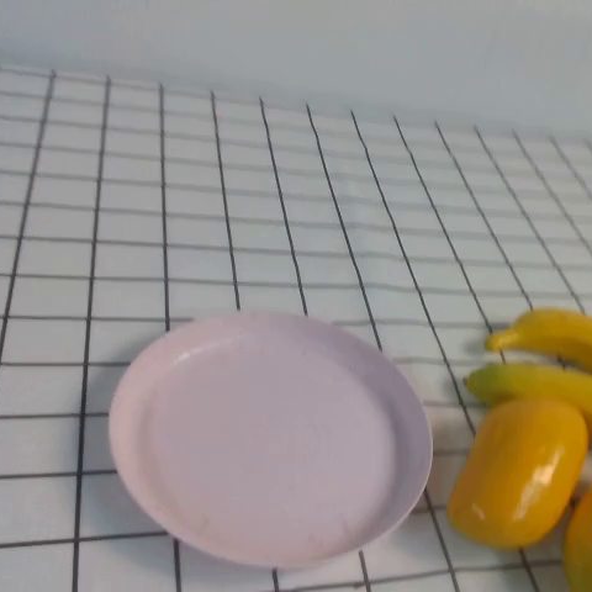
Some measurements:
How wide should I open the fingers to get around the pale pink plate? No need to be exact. 18 centimetres
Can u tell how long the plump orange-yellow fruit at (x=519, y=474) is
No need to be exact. 9 centimetres
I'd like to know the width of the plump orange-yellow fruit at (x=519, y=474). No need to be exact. 6 centimetres
